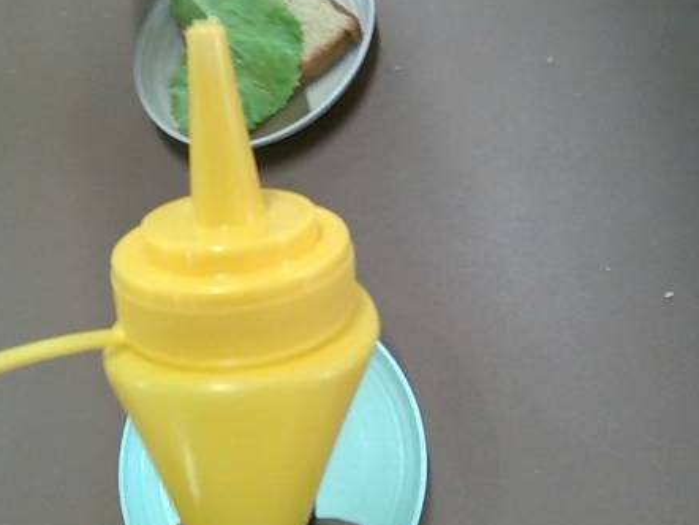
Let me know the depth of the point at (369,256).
That's 41.4 centimeters.
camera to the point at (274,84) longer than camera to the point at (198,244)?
yes
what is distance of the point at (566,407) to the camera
It's roughly 35.2 centimeters from the lens.
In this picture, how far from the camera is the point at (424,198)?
Roughly 41.7 centimeters from the viewpoint.
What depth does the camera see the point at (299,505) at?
10.1 centimeters or so.
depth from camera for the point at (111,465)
It's roughly 41.4 centimeters from the lens.
